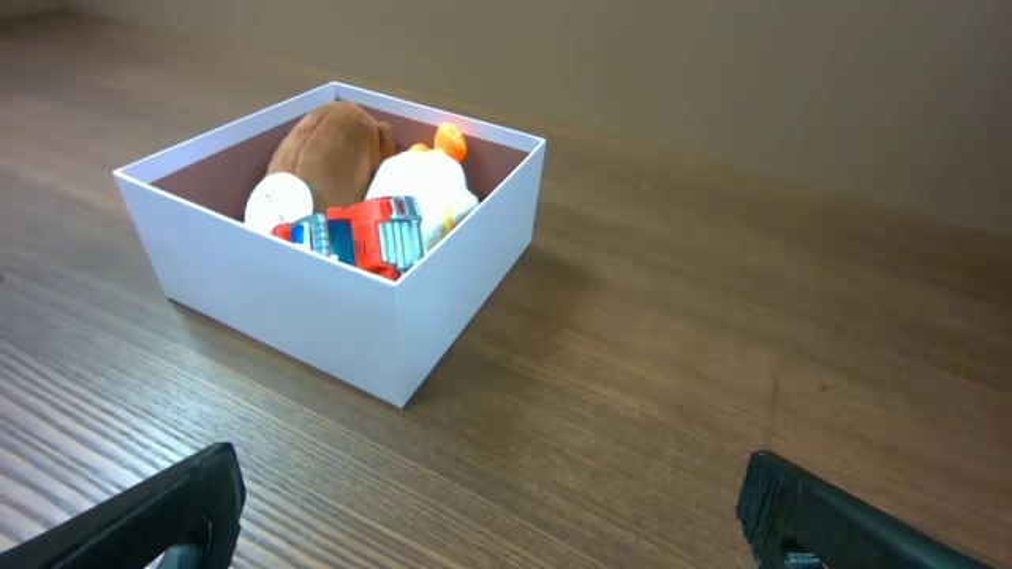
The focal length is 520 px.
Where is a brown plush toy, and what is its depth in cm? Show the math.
Position in the image: (336, 147)
Edge pixels: (293, 128), (370, 180)
Apparent span = √((370 − 293)² + (180 − 128)²) = 93 px
Actual span ≈ 6.2 cm
Depth = focal length × actual span / apparent span = 520 × 6.2 / 93 = 34.7 cm
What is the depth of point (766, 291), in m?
0.404
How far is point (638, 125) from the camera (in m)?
0.588
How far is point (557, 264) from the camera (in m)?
0.406
